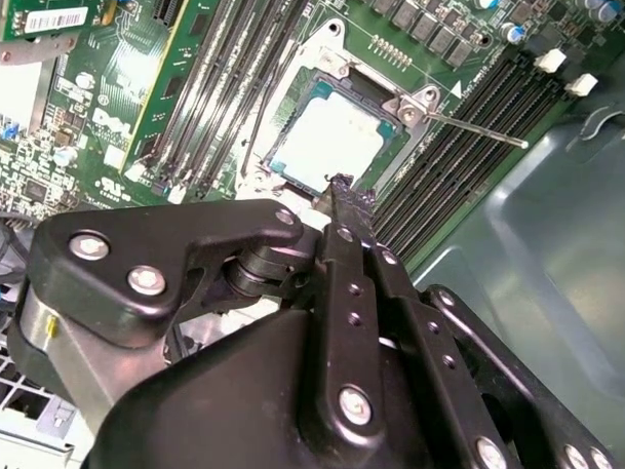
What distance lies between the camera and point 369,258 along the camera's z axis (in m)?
0.12

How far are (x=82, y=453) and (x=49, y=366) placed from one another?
21.0cm

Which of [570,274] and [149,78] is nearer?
[570,274]

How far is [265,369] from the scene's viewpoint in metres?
0.07

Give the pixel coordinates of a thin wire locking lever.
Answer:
(478, 129)

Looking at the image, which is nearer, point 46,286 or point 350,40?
point 46,286

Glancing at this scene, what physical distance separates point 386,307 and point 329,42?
0.441 ft

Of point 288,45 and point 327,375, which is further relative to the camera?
point 288,45

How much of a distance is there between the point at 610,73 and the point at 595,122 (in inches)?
1.06

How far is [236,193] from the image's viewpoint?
0.23 meters

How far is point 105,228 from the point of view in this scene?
0.08 metres

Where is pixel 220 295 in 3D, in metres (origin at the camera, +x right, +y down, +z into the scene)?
(-0.024, 0.016, 0.105)

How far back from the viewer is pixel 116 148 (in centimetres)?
21.8

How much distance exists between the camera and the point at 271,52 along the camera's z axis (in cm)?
18.9

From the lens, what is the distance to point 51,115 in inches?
8.21

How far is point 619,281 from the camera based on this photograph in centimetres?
14.4

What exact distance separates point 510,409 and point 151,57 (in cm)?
20.1

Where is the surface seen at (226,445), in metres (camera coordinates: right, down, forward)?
(-0.012, 0.029, 0.055)
